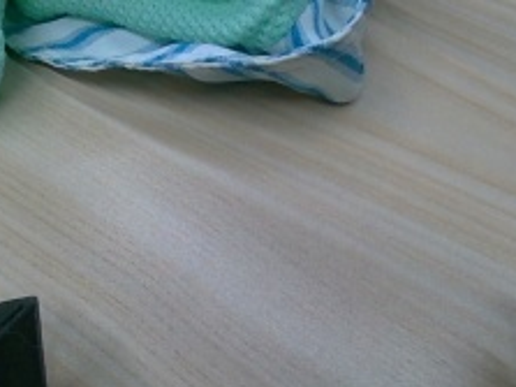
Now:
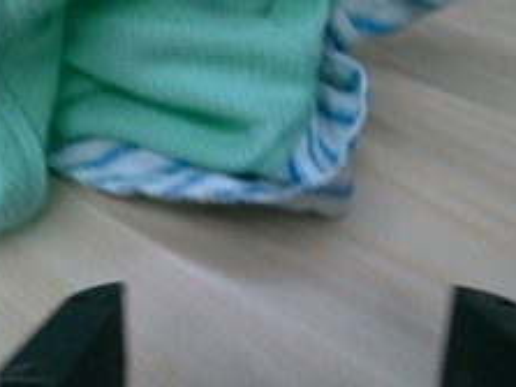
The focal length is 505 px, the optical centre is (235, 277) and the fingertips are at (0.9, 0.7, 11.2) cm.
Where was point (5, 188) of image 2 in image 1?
out of view
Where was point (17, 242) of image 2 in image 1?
out of view
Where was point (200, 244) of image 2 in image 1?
[188, 133]
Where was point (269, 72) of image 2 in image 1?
out of view
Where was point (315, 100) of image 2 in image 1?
out of view
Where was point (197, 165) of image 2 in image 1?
[184, 40]
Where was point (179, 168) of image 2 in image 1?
[163, 45]
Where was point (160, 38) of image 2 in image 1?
out of view
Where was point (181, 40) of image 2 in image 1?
out of view
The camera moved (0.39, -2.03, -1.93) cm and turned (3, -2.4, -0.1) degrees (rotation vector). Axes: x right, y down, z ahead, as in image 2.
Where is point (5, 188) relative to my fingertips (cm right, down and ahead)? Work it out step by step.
Match in image 1: out of view, so can't triangulate
Depth ≈ 14.4 cm
Right of the camera = (x - centre x) · depth / focal length = (5 - 235) · 14.4 / 505 = -6.6 cm
Down from the camera = (y - centre y) · depth / focal length = (188 - 277) · 14.4 / 505 = -2.5 cm
From the fingertips = (right, down, depth) - fingertips = (-6.6, -2.5, 14.4) - (0.9, 0.7, 11.2) = (-7.5, -3.2, 3.2) cm
Is that point where the fingertips would close? no
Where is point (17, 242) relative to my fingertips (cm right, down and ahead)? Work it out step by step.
Match in image 1: out of view, so can't triangulate
Depth ≈ 15.3 cm
Right of the camera = (x - centre x) · depth / focal length = (17 - 235) · 15.3 / 505 = -6.6 cm
Down from the camera = (y - centre y) · depth / focal length = (242 - 277) · 15.3 / 505 = -1.1 cm
From the fingertips = (right, down, depth) - fingertips = (-6.6, -1.1, 15.3) - (0.9, 0.7, 11.2) = (-7.5, -1.8, 4.1) cm
Is that point where the fingertips would close? no
